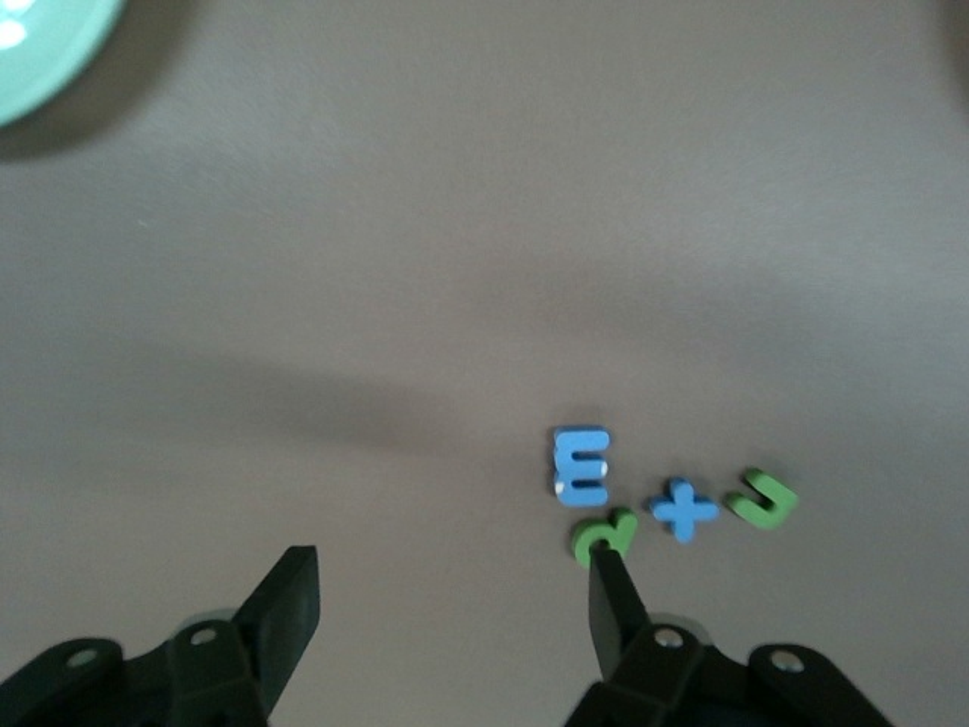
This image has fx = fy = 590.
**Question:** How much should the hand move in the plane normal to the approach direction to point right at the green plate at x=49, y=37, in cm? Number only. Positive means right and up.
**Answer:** -14.7, 17.7

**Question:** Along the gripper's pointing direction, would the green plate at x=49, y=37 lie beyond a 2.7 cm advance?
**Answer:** Yes.

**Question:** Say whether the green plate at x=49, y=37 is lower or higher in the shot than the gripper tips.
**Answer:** Higher.

